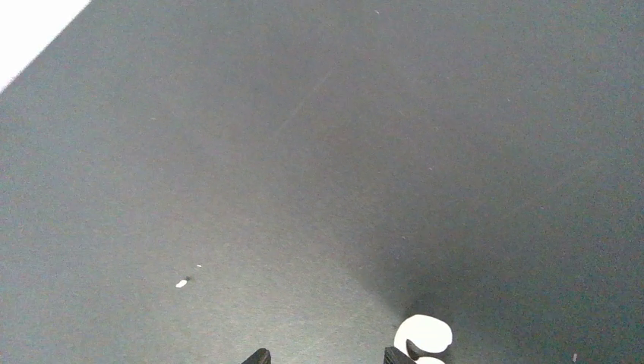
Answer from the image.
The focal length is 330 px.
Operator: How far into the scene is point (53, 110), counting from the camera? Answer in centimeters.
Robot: About 26.8 centimeters.
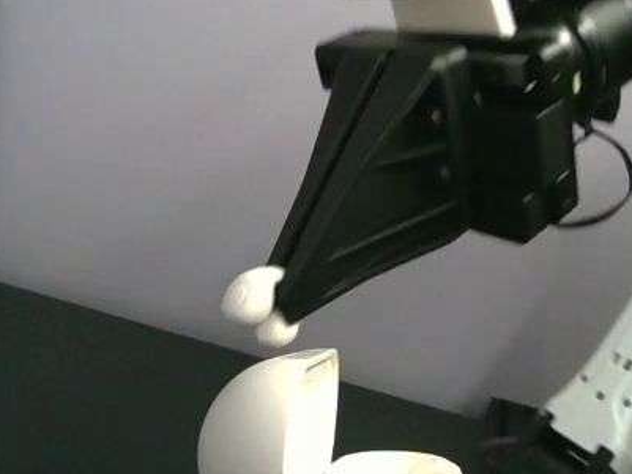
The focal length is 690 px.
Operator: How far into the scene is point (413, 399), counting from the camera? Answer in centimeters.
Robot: About 83.5 centimeters.
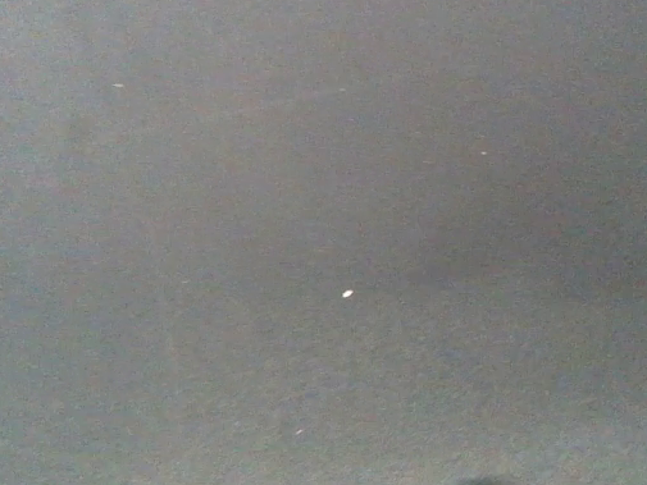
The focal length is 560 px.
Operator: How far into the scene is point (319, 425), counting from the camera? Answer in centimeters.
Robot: About 18.6 centimeters.
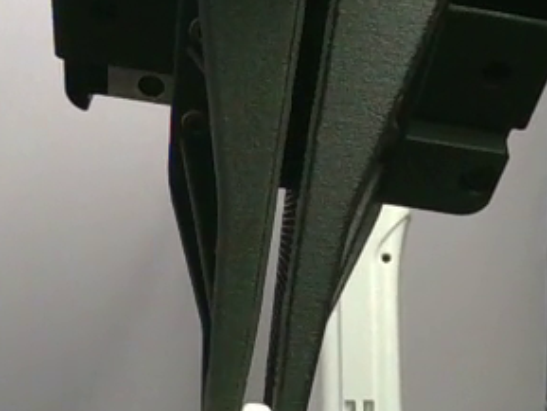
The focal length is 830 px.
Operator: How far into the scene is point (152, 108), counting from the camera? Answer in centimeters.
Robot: About 73.1 centimeters.
